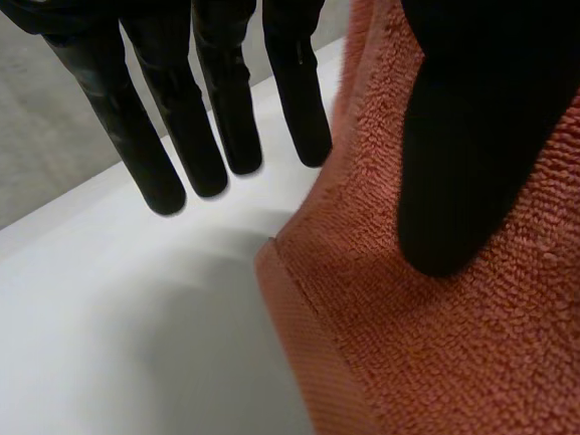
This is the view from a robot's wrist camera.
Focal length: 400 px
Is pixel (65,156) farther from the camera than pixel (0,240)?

yes

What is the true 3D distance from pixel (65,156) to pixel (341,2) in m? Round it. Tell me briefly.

That's roughly 0.66 m.

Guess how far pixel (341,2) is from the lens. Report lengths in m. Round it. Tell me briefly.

Pixel (341,2) sits about 0.87 m away.

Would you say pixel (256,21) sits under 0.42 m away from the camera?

no

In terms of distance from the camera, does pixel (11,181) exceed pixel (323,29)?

no

